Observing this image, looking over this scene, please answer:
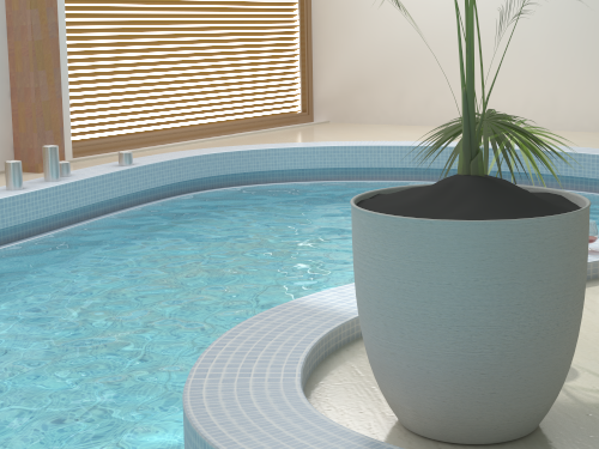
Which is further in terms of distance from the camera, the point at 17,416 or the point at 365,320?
the point at 17,416

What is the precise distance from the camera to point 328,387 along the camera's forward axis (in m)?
3.40

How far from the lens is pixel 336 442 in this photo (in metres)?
2.74

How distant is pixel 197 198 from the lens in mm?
8948

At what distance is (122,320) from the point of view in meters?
5.20

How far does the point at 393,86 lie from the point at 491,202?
31.9 feet

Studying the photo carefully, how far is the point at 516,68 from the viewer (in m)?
11.5

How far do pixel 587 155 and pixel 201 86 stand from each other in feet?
15.1

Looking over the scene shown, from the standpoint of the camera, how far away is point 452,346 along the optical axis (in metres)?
2.75

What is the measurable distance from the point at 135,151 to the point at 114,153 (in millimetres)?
298

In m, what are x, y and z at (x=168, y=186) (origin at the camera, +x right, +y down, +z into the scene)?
(-1.12, -0.33, 9.02)

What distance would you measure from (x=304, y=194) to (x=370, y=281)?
618cm

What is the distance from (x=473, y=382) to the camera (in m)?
2.77

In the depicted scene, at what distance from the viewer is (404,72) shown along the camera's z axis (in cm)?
1229

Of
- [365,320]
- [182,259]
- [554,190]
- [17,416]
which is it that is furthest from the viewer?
[182,259]

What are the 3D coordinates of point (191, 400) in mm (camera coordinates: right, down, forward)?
(-311, 504, 3068)

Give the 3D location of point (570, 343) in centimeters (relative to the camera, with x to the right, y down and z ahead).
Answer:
(73, 32, 287)

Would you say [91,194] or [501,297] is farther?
[91,194]

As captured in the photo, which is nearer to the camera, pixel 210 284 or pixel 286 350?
pixel 286 350

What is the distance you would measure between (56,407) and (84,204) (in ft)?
13.0

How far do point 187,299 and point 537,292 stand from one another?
3093 mm

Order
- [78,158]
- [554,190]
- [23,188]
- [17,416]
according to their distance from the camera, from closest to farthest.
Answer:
[554,190] < [17,416] < [23,188] < [78,158]

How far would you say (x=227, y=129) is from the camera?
11.7m
